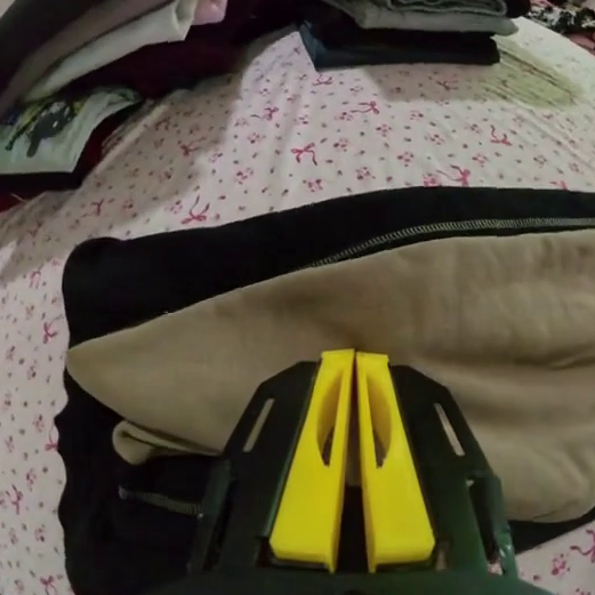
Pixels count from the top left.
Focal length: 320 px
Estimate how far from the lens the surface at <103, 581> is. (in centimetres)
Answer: 17.3
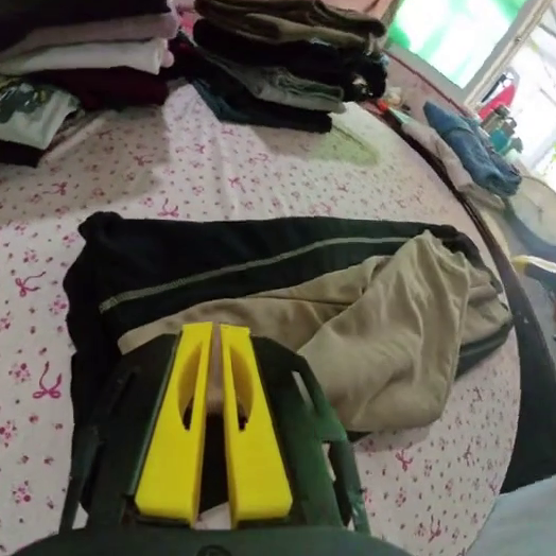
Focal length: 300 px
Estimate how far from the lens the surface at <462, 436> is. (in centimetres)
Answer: 38.4
